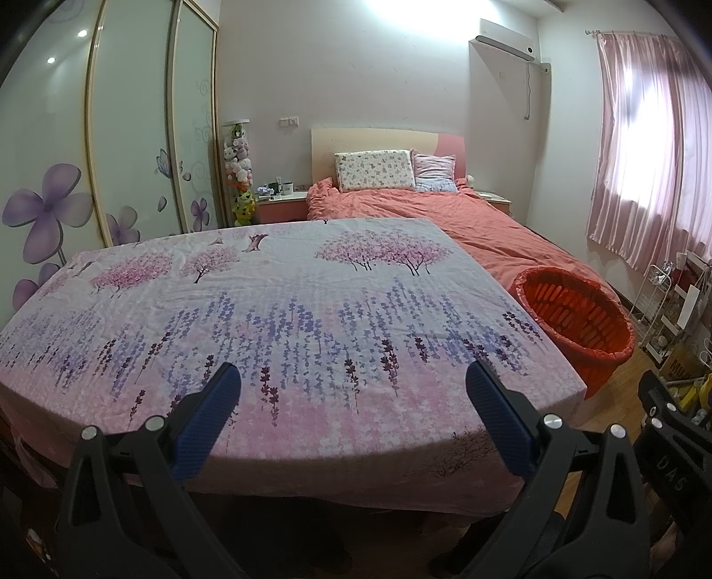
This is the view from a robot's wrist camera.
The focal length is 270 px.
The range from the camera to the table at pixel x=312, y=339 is 28.7 centimetres.
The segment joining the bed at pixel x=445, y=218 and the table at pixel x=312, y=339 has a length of 146.6 centimetres.
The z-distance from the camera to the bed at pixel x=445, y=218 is 154.1 centimetres.
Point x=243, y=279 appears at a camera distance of 39.9 centimetres.
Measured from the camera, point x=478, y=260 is 103.6 centimetres away.
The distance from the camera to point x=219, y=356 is 25.4 centimetres.
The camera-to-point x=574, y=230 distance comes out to 203.2 centimetres.
